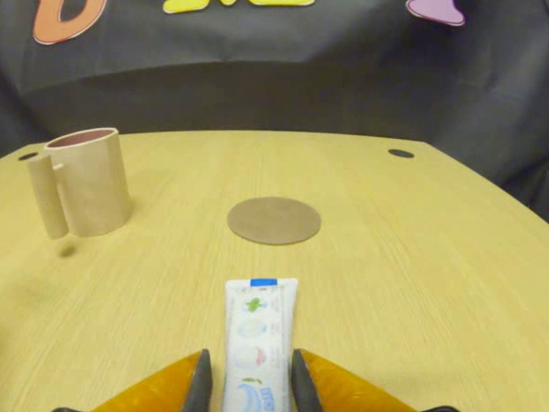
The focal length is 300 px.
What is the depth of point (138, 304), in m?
0.189
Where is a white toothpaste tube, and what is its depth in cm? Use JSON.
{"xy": [258, 325], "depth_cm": 16.3}
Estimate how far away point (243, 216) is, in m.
0.300
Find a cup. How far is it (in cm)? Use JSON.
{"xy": [88, 181], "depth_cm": 23.7}
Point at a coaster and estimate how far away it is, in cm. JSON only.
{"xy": [273, 219], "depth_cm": 29.5}
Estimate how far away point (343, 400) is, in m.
0.089
